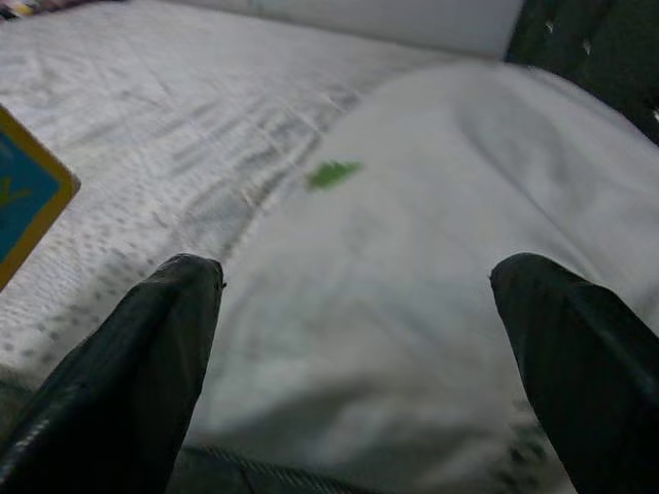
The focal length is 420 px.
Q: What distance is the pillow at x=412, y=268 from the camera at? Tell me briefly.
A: 21.9 cm, roughly.
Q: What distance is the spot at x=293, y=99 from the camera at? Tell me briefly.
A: 81.7 cm, roughly.
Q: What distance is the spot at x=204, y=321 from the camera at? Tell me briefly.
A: 9.1 cm, roughly.
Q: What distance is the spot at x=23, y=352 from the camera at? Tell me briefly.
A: 32.0 cm, roughly.
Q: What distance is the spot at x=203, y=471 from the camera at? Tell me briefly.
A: 26.4 cm, roughly.
